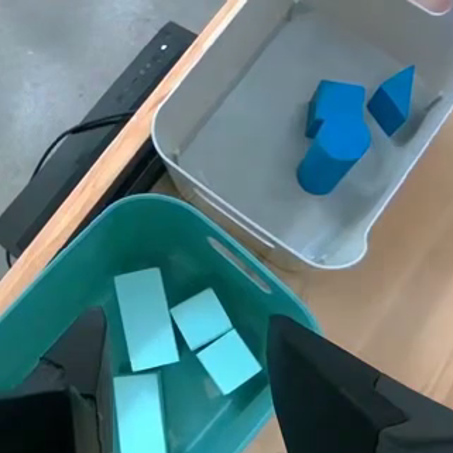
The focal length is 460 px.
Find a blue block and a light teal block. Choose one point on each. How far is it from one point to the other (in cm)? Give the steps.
Blue block: at (388, 103), depth: about 30.5 cm
Light teal block: at (147, 329), depth: about 28.0 cm
Offset across the image: about 21.7 cm
Depth offset = 30.5 - 28.0 = 2.5 cm
Straight-line distance = sqrt(offset across the image^2 + depth offset^2) = sqrt(21.7^2 + 2.5^2) = 21.8 cm
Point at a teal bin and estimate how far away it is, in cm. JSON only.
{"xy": [150, 232], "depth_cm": 28.4}
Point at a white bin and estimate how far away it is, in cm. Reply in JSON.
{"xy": [229, 122], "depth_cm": 32.8}
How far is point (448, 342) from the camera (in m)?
0.305
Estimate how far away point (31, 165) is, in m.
1.208
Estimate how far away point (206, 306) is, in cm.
28.2
